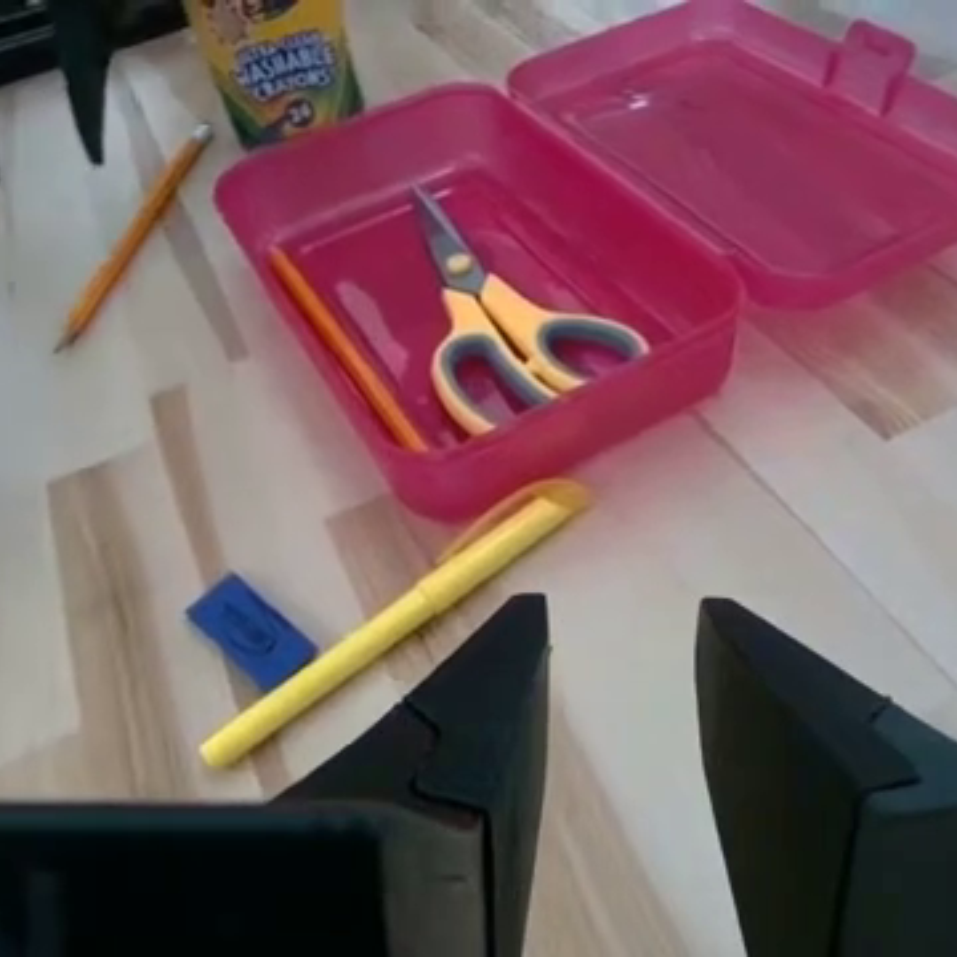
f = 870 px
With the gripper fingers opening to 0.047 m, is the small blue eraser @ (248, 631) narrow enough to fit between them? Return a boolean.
True

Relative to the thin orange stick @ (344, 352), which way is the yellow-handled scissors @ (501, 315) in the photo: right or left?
right

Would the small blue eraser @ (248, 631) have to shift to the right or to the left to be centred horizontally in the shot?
right

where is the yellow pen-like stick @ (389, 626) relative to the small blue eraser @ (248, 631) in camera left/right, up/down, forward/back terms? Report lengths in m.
0.044 to the right, 0.003 up and 0.006 back

